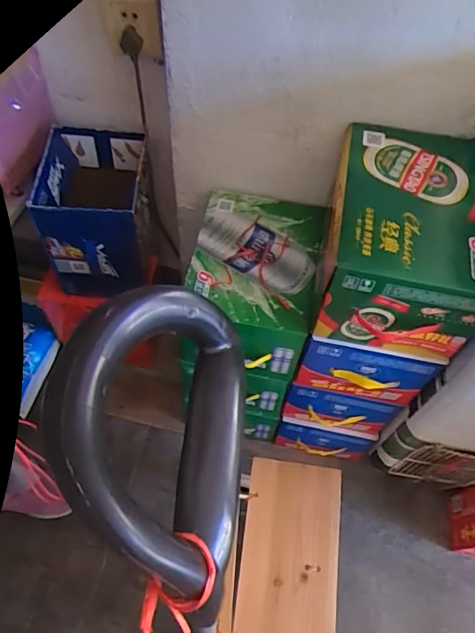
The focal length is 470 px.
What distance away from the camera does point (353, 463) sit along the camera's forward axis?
3.663 feet

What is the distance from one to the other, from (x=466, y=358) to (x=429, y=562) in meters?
0.629

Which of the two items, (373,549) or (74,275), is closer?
(74,275)

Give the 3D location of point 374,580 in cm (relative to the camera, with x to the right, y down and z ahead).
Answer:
(30.2, 57.9, 102.7)

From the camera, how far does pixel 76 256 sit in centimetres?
89.4

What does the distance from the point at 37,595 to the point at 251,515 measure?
0.482 metres

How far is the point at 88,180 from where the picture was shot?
0.984 metres

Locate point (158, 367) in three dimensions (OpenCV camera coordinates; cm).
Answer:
(-21.3, 13.7, 125.8)

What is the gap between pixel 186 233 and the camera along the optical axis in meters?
0.987

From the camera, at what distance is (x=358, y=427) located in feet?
3.195

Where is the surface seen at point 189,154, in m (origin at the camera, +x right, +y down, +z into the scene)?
(-0.085, -0.291, 0.838)

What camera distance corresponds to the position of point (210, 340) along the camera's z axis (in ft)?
1.083

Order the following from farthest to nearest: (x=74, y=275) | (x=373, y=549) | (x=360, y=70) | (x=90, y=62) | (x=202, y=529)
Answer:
(x=373, y=549) → (x=74, y=275) → (x=90, y=62) → (x=360, y=70) → (x=202, y=529)

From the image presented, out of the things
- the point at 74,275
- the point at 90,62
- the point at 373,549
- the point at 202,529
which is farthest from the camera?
the point at 373,549

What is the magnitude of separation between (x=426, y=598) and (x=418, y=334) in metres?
0.702

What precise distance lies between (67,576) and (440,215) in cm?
99.5

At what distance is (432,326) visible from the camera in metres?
0.620

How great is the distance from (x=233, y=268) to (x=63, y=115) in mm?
533

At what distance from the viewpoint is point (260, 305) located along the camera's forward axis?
737mm

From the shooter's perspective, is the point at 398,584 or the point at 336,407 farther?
the point at 398,584

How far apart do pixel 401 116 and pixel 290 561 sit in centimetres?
76.6

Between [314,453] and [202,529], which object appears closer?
[202,529]

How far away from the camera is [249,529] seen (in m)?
0.884
